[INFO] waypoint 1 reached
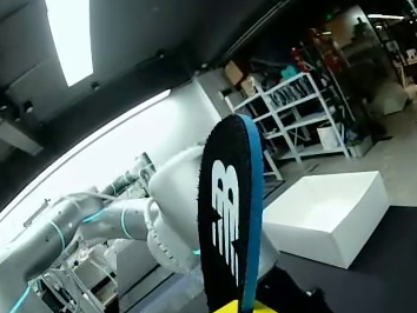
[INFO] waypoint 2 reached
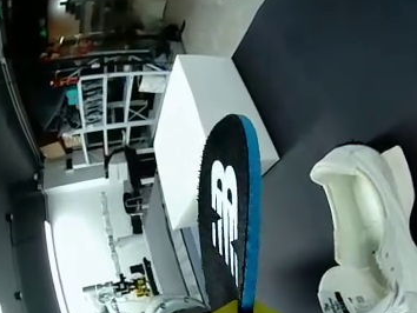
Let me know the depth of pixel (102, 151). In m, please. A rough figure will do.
4.7
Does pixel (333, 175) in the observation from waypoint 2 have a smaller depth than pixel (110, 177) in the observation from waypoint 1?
yes
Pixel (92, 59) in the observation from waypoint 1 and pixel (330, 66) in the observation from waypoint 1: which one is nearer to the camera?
pixel (92, 59) in the observation from waypoint 1
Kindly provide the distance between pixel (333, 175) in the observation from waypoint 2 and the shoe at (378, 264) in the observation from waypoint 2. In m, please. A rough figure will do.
0.1
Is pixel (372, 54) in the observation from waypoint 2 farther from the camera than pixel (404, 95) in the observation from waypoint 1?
no
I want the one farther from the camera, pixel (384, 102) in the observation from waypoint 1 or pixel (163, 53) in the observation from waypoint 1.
pixel (163, 53) in the observation from waypoint 1
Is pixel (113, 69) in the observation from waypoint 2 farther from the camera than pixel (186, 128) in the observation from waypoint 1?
no
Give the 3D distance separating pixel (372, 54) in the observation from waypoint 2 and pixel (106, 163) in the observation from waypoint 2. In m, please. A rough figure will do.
4.2
